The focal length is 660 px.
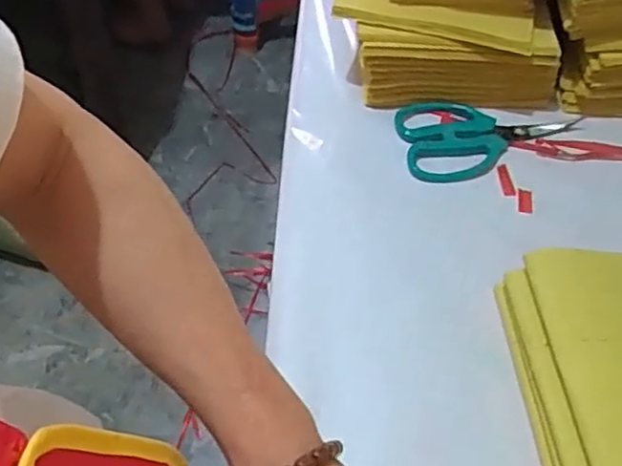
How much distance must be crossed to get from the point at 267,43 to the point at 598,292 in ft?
5.72

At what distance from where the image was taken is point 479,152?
1.779ft

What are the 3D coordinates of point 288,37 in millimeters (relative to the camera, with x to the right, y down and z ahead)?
(-69, -591, 2007)

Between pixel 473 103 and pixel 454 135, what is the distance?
0.155 ft

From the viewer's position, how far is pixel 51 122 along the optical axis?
30.1 centimetres

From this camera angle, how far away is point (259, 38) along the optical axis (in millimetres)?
2035

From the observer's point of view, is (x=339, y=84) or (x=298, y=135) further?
(x=339, y=84)

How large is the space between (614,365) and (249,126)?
1.52 m

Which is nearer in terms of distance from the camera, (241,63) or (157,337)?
(157,337)

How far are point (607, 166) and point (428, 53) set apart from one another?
0.17 meters

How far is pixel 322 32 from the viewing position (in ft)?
2.12

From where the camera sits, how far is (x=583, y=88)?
56.2cm

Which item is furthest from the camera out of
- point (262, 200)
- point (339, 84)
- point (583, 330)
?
point (262, 200)

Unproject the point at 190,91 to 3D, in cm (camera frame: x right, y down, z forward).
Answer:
(-34.9, -41.2, 192.5)

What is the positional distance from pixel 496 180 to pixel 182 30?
1701 mm

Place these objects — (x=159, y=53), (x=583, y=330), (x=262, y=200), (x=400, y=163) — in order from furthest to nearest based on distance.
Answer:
(x=159, y=53), (x=262, y=200), (x=400, y=163), (x=583, y=330)

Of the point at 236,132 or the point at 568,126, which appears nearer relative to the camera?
the point at 568,126

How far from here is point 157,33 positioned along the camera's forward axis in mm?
2028

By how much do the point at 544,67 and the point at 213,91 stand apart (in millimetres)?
1480

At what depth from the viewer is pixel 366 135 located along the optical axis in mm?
563

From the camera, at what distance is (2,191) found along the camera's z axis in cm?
32.4

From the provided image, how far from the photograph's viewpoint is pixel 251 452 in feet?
0.95

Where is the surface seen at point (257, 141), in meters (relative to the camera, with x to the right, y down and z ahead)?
(-0.145, -0.247, 1.800)
